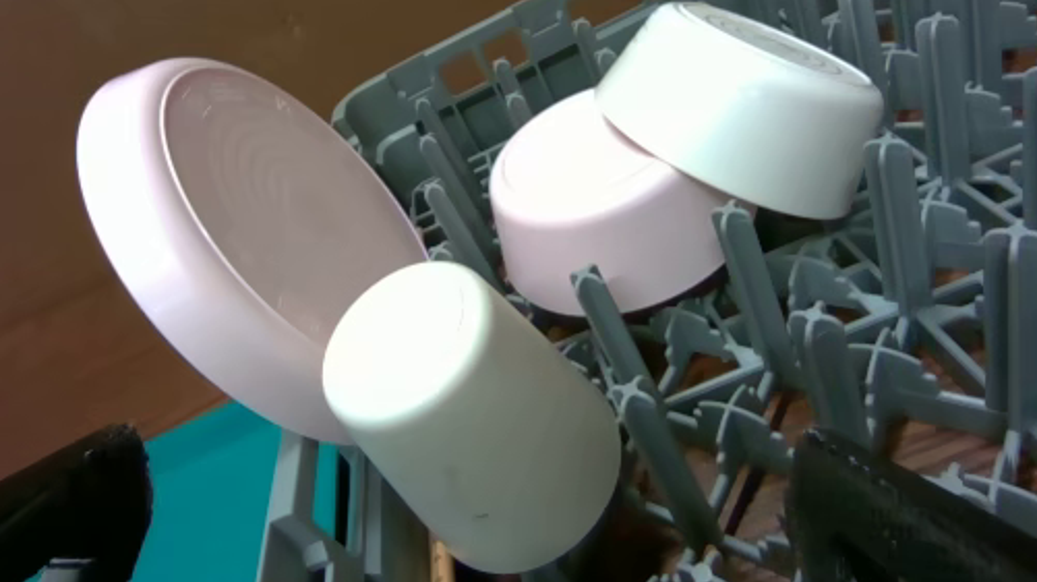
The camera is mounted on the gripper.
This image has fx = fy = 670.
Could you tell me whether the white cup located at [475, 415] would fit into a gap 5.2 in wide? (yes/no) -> yes
